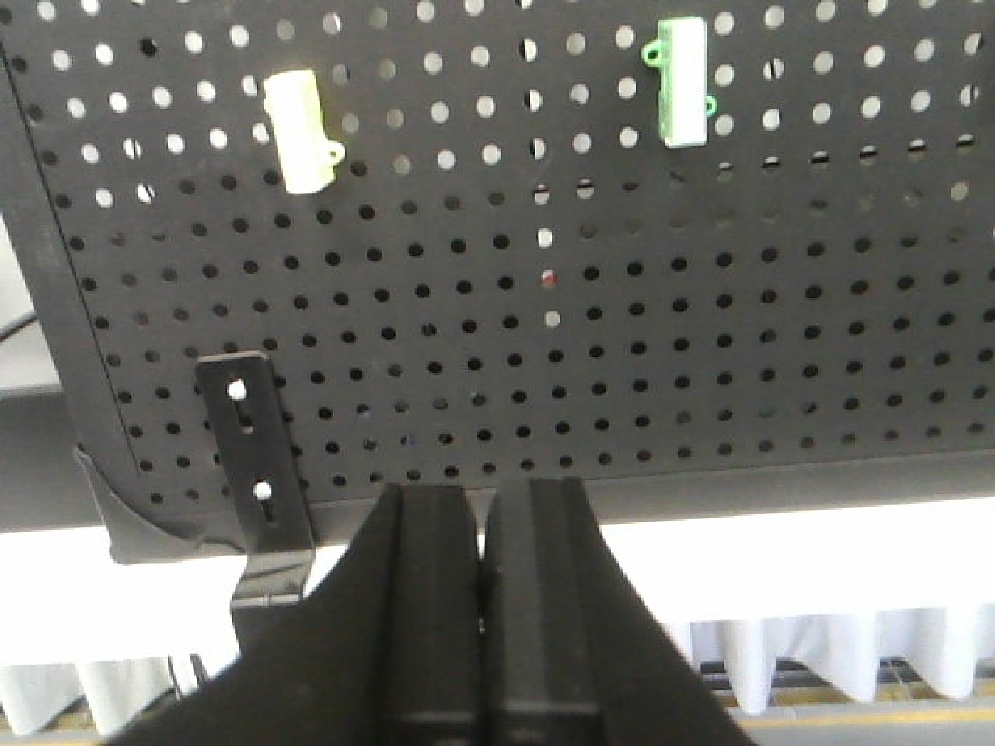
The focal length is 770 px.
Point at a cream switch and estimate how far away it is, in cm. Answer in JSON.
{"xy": [299, 131], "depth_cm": 25.7}
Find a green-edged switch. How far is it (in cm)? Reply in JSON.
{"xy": [683, 81], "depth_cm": 24.5}
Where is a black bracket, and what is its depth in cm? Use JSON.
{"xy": [251, 451], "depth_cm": 31.9}
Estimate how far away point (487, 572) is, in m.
0.092
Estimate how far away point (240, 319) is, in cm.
30.1
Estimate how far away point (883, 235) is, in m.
0.278
